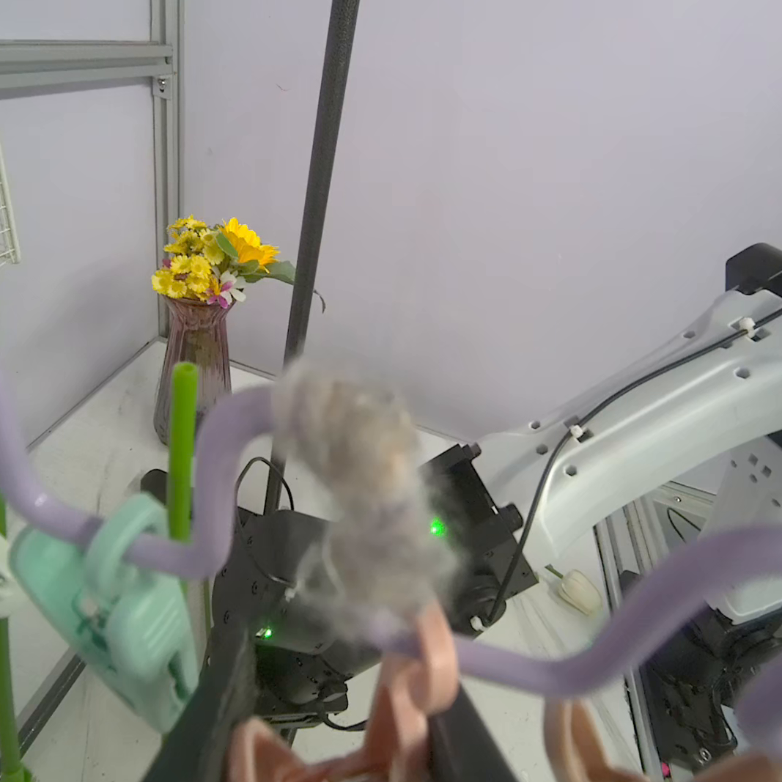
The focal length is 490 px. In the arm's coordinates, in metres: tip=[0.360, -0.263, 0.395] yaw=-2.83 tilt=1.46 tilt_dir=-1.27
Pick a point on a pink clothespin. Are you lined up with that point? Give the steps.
Pink clothespin: at (402, 709)
Where the gripper would land, going straight down: (334, 661)
Gap right in the image ≈ 0.008 m
Gap up in the image ≈ -0.015 m
Image right, in the arm's axes = (cos(yaw), sin(yaw)) = (cos(-2.83), sin(-2.83)) = (-0.952, -0.307)
Image up, in the arm's axes = (-sin(yaw), cos(yaw)) = (0.307, -0.952)
Move = gap right × image right + gap up × image up = 0.008 × (-0.952, -0.307) + (-0.015) × (0.307, -0.952) = (-0.012, 0.012) m
New position = tip + move = (0.360, -0.263) + (-0.012, 0.012) = (0.348, -0.251) m
Distance to move = √((-0.012)² + 0.012²) = 0.017 m
Lined up (within 0.02 m)? 0.017 < 0.02, so yes
